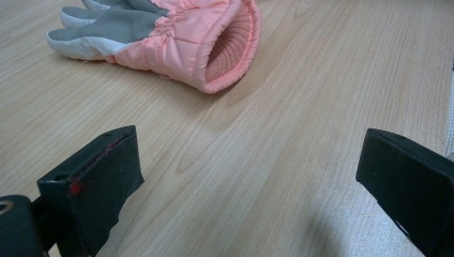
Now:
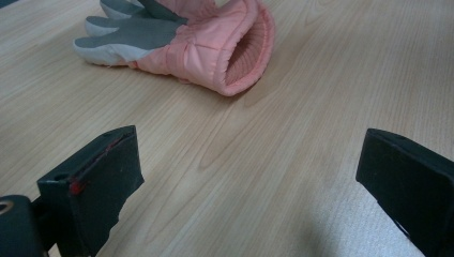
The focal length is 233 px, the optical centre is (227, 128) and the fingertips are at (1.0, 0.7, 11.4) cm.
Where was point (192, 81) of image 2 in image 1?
[172, 78]
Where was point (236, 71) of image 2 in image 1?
[218, 66]
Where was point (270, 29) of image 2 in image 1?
[256, 22]
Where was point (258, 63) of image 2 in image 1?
[243, 58]
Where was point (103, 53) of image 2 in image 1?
[78, 46]
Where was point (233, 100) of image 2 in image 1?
[216, 97]
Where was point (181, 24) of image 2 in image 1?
[161, 15]
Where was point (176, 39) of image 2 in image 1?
[155, 32]
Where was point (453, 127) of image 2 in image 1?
[443, 127]
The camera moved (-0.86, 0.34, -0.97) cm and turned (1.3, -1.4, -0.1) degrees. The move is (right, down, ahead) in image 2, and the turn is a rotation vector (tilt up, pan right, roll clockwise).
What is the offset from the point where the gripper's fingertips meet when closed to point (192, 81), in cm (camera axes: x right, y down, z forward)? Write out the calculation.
Match in image 1: (172, 78)
Lens distortion: small
With the camera's turn undone = (172, 78) rotated by (-1.3, 1.4, 0.1) degrees = (178, 84)
Disparity in x = 178 - 192 = -14 px
Pixels from centre = 178 - 227 = -49 px
Depth = (focal length * move right - pixels from centre * move ahead) / disparity = (233 * (-0.86) - (-49) * (-0.97)) / (-14) = (-200.38 - 47.53) / (-14) = -247.91 / (-14) = 17.7 cm
Right of the camera = (x - centre x) * depth / focal length = (192 - 227) * 17.7 / 233 = -2.7 cm
Down from the camera = (y - centre y) * depth / focal length = (81 - 128) * 17.7 / 233 = -3.6 cm
From the fingertips = (right, down, depth) - fingertips = (-2.7, -3.6, 17.7) - (1.0, 0.7, 11.4) = (-3.7, -4.3, 6.3) cm
Between the fingers? no
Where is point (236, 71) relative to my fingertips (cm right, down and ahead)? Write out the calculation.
Match in image 1: (218, 66)
Lens distortion: small
With the camera's turn undone = (218, 66) rotated by (-1.3, 1.4, 0.1) degrees = (224, 72)
Disparity in x = 224 - 236 = -12 px
Pixels from centre = 224 - 227 = -3 px
Depth = (focal length * move right - pixels from centre * move ahead) / disparity = (233 * (-0.86) - (-3) * (-0.97)) / (-12) = (-200.38 - 2.91) / (-12) = -203.29 / (-12) = 16.9 cm
Right of the camera = (x - centre x) * depth / focal length = (236 - 227) * 16.9 / 233 = 0.7 cm
Down from the camera = (y - centre y) * depth / focal length = (71 - 128) * 16.9 / 233 = -4.1 cm
From the fingertips = (right, down, depth) - fingertips = (0.7, -4.1, 16.9) - (1.0, 0.7, 11.4) = (-0.3, -4.8, 5.5) cm
Between the fingers? no
